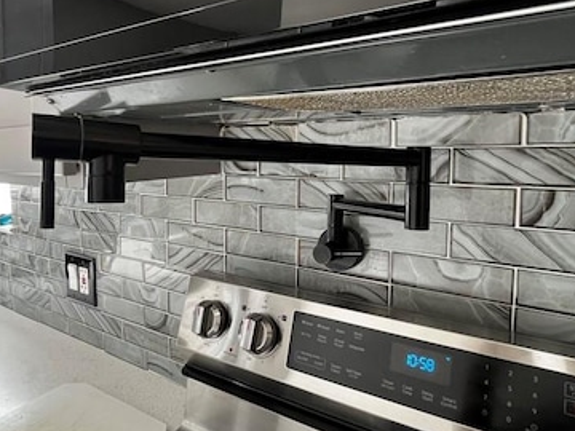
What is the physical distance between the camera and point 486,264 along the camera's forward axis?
0.68 meters

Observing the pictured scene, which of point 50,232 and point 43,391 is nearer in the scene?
point 43,391

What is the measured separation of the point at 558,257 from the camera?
2.08 feet

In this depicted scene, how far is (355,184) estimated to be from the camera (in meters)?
0.77

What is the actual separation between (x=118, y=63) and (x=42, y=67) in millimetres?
168

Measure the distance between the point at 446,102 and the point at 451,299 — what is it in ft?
1.07

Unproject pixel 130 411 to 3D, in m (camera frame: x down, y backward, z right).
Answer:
(0.42, -0.97, -0.34)

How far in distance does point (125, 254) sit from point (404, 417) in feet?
2.58

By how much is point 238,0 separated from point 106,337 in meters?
1.15

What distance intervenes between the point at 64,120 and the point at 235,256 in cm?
62

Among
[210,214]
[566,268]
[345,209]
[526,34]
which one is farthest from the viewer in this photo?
[210,214]

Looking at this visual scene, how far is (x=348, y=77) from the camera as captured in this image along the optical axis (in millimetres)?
307

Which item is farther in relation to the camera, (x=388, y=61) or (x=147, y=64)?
(x=147, y=64)

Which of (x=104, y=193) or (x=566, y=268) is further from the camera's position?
(x=566, y=268)

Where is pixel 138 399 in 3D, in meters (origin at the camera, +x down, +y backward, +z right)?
(0.41, -1.02, -0.34)

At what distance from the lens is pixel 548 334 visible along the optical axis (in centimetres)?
65

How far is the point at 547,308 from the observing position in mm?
647

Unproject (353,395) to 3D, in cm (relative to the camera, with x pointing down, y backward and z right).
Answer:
(27, -70, 9)

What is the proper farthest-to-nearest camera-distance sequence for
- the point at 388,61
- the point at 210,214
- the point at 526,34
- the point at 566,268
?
the point at 210,214 > the point at 566,268 > the point at 388,61 > the point at 526,34

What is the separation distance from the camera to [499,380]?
609 millimetres

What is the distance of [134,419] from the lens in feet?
3.09

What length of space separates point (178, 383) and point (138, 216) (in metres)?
0.42

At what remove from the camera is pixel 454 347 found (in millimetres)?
640
